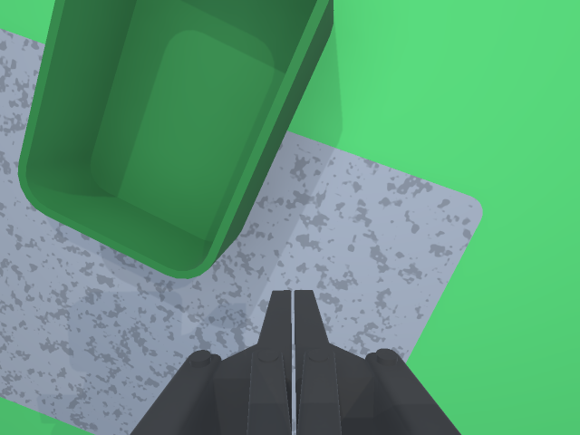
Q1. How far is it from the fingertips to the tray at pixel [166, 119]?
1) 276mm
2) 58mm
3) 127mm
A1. 3) 127mm

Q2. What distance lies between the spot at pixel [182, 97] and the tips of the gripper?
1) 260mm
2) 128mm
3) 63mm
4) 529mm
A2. 2) 128mm

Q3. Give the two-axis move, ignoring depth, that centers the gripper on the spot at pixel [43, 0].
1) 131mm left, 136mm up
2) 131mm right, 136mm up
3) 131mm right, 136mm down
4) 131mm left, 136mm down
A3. 1) 131mm left, 136mm up

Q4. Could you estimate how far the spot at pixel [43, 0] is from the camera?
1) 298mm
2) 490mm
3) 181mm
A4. 3) 181mm

